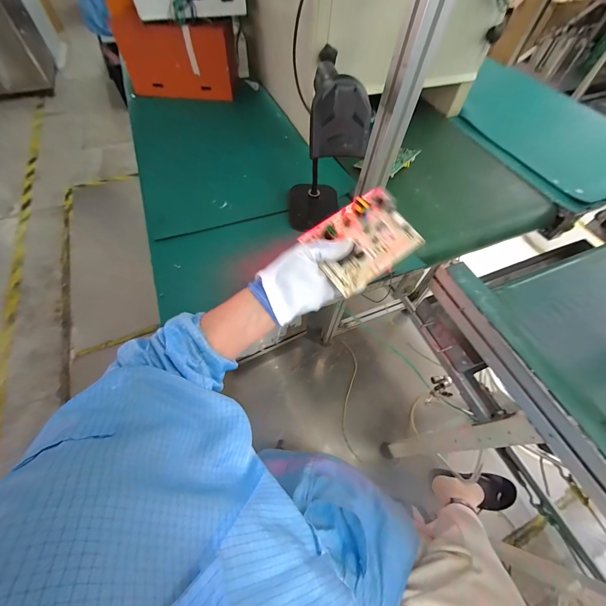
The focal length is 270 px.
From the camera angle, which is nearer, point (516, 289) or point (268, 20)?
point (516, 289)

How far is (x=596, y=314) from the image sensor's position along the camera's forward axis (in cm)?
44.2

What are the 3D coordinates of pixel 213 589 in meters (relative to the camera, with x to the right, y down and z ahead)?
(-0.048, 0.152, 0.149)

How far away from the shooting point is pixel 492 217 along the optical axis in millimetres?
600

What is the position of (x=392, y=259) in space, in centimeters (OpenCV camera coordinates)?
(11.8, -5.8, 36.4)

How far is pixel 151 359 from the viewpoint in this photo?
30.9 cm

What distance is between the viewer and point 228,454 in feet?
0.839

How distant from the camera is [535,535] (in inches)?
35.40

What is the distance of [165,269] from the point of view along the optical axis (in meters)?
0.455

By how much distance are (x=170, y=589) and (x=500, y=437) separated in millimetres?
531

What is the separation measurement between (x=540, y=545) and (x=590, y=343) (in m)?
0.907

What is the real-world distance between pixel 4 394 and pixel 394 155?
1.585 metres

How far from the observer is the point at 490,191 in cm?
64.6

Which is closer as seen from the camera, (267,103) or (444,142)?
(444,142)

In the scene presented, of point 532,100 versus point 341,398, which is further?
point 341,398

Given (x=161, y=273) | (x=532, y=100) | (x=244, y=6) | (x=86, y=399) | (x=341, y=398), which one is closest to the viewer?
(x=86, y=399)

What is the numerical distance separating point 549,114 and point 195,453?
1.125 m

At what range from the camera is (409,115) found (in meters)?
0.427

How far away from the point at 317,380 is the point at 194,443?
93.0 cm

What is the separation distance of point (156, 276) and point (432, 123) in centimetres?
85.0

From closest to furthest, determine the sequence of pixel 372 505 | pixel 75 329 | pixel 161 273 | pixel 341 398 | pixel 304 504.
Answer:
pixel 304 504
pixel 161 273
pixel 372 505
pixel 341 398
pixel 75 329

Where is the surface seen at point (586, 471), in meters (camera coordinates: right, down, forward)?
(0.362, 0.215, 0.357)

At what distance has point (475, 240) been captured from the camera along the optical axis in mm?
570
